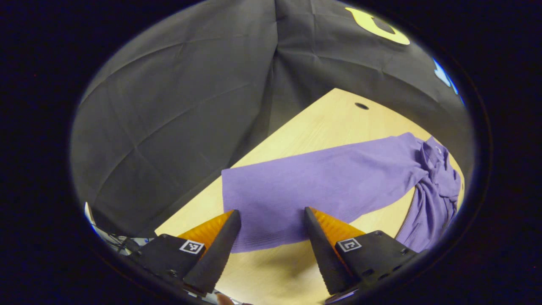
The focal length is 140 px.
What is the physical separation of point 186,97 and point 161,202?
60.0cm

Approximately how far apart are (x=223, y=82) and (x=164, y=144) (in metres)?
0.40

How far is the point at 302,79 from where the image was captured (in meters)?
0.62

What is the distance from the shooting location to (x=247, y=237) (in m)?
0.12

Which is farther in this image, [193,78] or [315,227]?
[193,78]

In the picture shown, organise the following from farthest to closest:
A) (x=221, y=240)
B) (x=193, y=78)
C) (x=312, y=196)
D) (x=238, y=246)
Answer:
(x=193, y=78) > (x=312, y=196) > (x=238, y=246) > (x=221, y=240)

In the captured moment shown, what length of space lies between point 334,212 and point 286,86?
798 mm

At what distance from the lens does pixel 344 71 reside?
17.25 inches

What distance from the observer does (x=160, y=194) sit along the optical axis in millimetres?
485

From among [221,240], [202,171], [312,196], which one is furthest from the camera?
[202,171]

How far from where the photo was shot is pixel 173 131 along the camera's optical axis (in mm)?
440

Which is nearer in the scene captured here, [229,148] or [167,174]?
[167,174]

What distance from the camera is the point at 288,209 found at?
149 millimetres

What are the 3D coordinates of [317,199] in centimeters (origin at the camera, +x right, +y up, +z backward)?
(5.9, -6.3, -15.7)

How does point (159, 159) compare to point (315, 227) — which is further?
point (159, 159)

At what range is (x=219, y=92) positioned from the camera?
1.680 ft

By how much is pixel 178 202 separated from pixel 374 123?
37.39 inches

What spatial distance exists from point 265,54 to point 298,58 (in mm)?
184

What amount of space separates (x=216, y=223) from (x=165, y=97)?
521 mm

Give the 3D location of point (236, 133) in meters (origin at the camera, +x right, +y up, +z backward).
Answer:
(-0.187, 0.141, -0.716)

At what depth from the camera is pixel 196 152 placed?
576 mm

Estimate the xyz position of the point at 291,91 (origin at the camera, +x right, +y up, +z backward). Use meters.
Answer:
(0.127, 0.438, -0.719)

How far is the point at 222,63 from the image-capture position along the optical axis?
1.409ft
